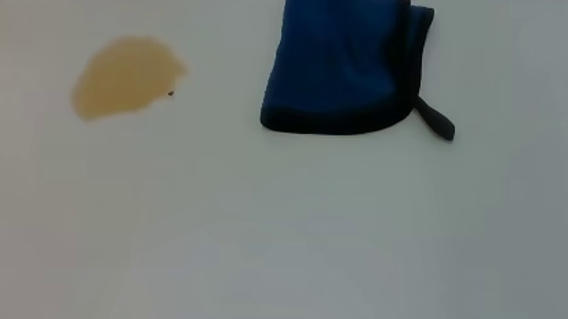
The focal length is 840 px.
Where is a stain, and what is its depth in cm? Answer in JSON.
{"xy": [126, 76], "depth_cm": 60.1}
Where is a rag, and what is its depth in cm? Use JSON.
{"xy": [345, 58], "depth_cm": 58.8}
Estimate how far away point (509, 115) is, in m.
0.569
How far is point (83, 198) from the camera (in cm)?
54.9
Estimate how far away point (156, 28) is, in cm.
62.3
